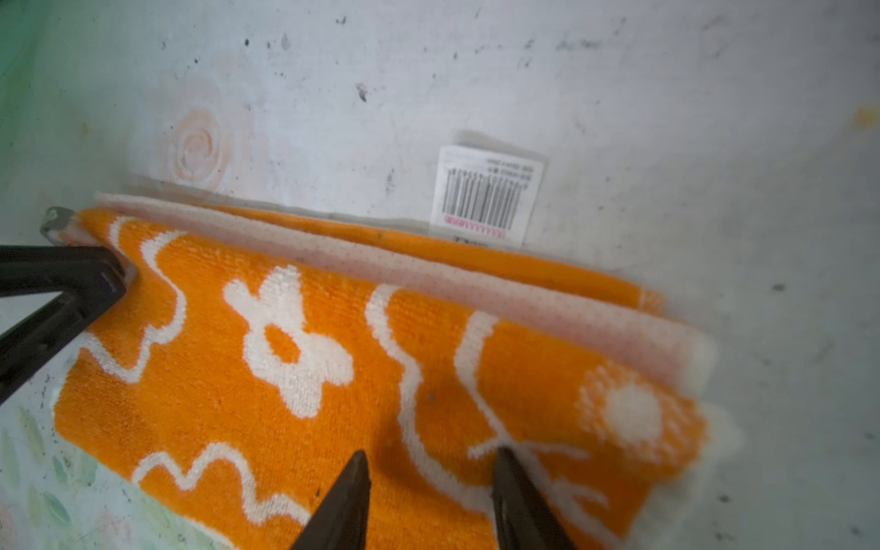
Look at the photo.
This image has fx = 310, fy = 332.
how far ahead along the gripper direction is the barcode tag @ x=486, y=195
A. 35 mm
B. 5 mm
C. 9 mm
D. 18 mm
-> A
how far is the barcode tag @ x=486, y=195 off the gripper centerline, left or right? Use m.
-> Right 0.018 m
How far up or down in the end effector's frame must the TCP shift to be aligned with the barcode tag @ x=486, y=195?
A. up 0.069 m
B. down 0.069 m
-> A
